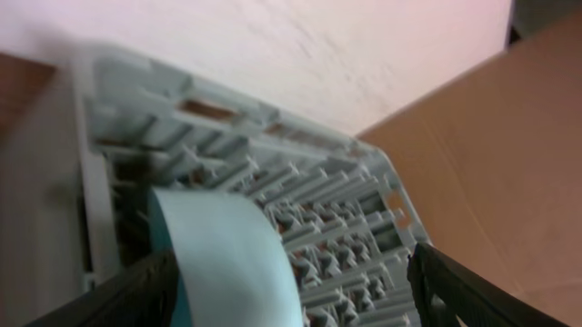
I'd like to know which is nearer the camera: pixel (235, 140) or pixel (457, 144). Answer in JSON.
=> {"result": "pixel (235, 140)"}
What's the depth of pixel (402, 281) in this frame, in centimetres? Answer in JSON.
=> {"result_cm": 47.4}
Please give distance of pixel (235, 140) from pixel (457, 144). Report lengths in centimetres. Answer in JSON.
=> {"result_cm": 48.6}
Which would the camera see as farther away: pixel (25, 264) or pixel (435, 284)? Answer in JSON.
=> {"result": "pixel (25, 264)"}
Is pixel (19, 259) out past 30 centimeters from the camera? Answer in JSON.
=> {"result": false}
